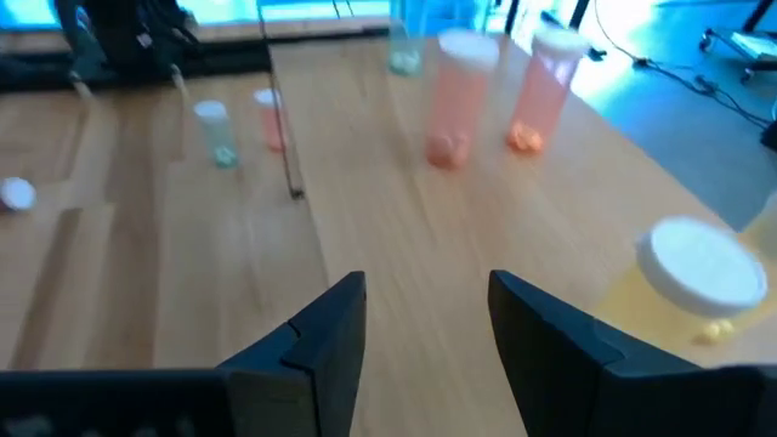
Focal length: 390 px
Look at the pink bottle at (468, 49): is the yellow bottle at (681, 301) to its left or its right in the photo? -> right
Please state how far the pink bottle at (468, 49) has to travel left/right, up/down and forward/back, in directions relative to the camera, to get to the white cap at (705, 273). No need to be exact. -> 4 cm right, 9 cm down and 7 cm back
Imagine the robot picked up the pink bottle at (468, 49) and placed it at the yellow bottle at (681, 301). Would it have moved the object closer to the camera or farther from the camera? -> closer
In the image, to move the yellow bottle at (681, 301) to the pink bottle at (468, 49), is the direction down or up? -> up
